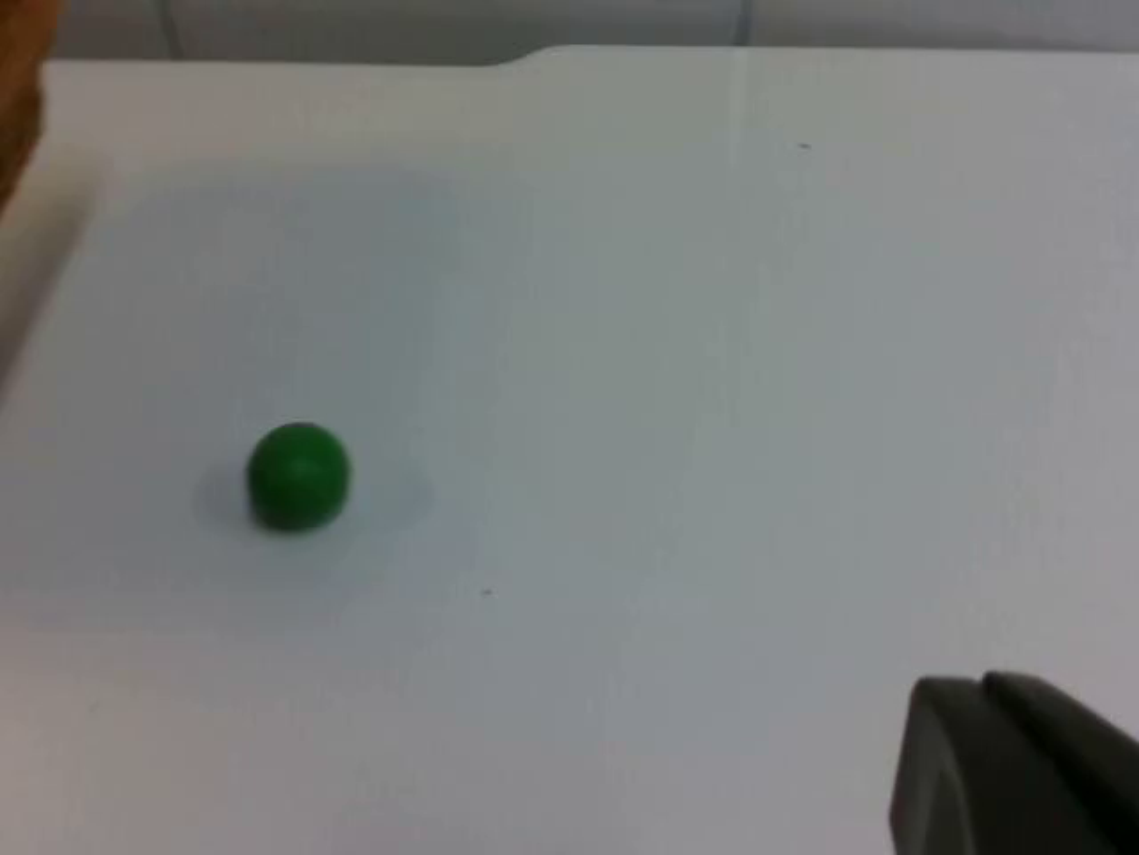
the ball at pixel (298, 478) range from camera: 44.9 cm
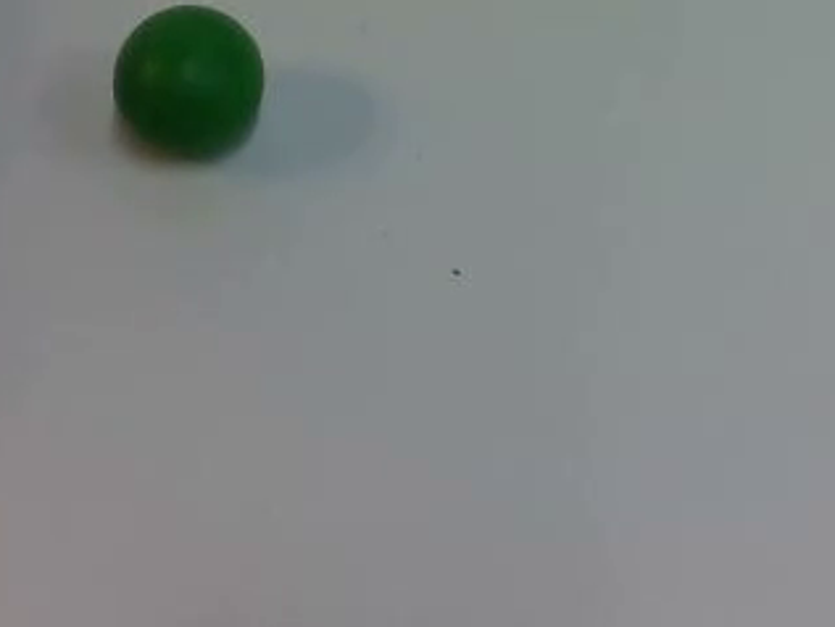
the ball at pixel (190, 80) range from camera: 45.3 cm
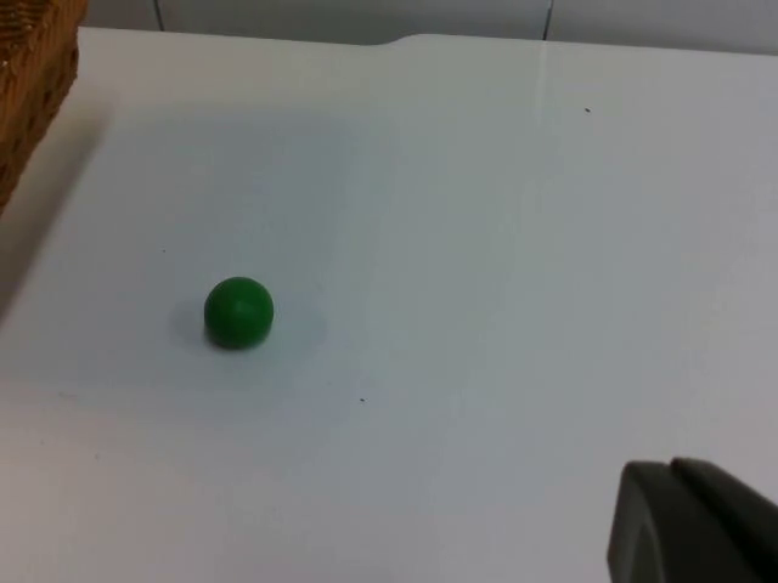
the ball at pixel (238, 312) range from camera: 45.3 cm
